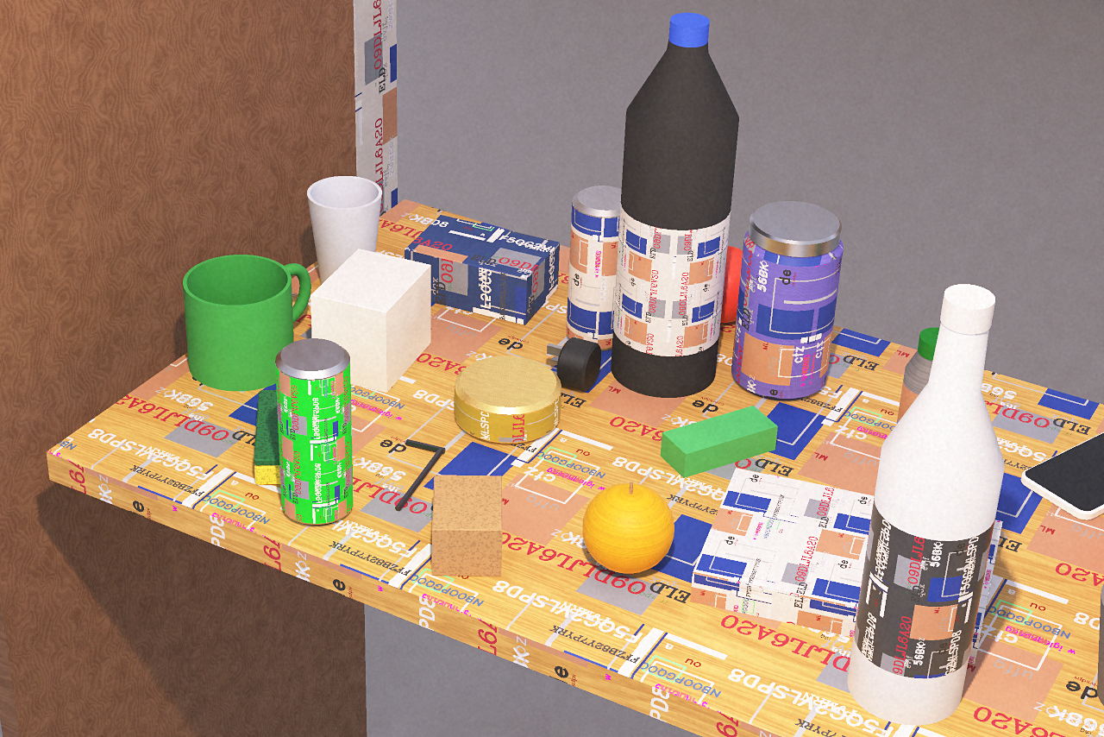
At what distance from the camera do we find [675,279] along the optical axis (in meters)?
1.565

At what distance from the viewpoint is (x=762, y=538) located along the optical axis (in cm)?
142.1

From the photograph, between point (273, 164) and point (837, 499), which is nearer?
point (837, 499)

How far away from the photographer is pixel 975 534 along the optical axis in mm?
1221

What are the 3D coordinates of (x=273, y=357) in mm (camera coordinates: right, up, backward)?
(-226, 9, -1607)

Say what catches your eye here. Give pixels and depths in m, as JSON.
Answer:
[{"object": "can", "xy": [315, 431], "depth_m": 1.409}]

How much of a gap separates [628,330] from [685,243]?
9.8cm

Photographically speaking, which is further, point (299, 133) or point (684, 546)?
point (299, 133)

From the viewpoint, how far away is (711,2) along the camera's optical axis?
4.516 meters

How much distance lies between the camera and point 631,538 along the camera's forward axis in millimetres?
1385

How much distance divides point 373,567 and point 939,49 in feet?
10.425

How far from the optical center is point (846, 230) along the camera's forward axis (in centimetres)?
358.0

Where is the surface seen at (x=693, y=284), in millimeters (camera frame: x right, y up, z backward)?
(112, 67, -1570)

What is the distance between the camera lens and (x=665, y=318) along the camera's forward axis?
5.198 ft

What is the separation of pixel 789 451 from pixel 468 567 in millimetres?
301

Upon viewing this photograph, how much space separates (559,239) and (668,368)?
75.59 inches

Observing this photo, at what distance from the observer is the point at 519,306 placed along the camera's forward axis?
5.600 ft
